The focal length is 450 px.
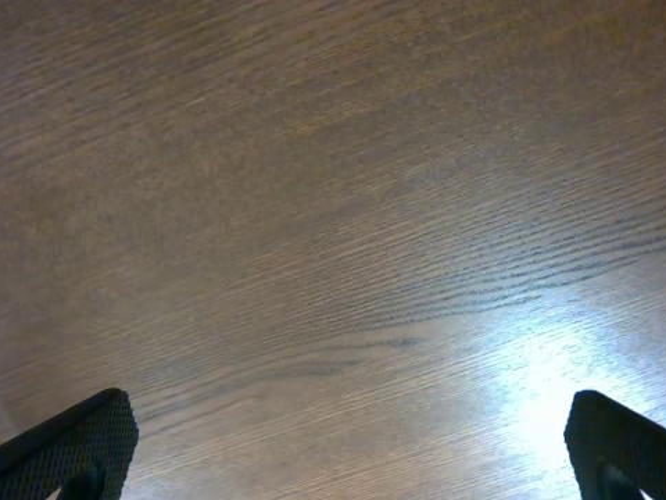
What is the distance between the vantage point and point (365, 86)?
231mm

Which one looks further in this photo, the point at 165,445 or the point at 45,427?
the point at 165,445

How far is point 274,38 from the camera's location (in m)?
0.23

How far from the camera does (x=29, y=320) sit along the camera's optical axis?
26.7 centimetres

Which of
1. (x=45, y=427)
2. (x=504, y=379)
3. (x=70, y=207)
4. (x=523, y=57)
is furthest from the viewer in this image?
(x=504, y=379)

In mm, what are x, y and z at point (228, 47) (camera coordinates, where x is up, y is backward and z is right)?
(102, -228, -53)

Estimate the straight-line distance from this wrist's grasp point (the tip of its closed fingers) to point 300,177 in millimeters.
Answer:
167

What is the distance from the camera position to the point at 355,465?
0.946 ft

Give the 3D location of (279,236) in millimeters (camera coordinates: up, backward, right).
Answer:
(7, -252, -29)

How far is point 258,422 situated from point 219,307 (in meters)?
0.08

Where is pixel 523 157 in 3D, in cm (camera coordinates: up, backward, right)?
(5.0, -23.8, 10.3)

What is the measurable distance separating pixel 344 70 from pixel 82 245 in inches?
6.81

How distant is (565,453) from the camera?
0.931 ft

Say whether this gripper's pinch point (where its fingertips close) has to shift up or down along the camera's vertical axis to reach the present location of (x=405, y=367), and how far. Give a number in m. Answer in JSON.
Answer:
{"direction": "down", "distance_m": 0.036}

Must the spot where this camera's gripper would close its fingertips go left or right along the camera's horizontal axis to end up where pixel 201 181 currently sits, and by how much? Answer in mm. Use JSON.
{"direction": "left", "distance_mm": 73}

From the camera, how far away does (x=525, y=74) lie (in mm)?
227

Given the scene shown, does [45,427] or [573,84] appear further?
[573,84]

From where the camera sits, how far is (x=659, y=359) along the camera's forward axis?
26.6 centimetres

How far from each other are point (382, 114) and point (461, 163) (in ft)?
0.16

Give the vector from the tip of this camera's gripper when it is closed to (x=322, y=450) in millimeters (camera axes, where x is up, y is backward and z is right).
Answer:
(-93, -191, -9)

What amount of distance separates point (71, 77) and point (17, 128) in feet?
0.13

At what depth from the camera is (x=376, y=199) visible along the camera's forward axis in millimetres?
245

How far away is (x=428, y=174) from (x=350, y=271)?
0.226ft

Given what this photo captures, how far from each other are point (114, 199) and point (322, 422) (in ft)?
0.59

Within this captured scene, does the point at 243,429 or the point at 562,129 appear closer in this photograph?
the point at 562,129

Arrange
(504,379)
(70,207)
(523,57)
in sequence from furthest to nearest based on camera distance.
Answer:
(504,379)
(70,207)
(523,57)

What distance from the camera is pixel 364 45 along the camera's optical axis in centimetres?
22.6
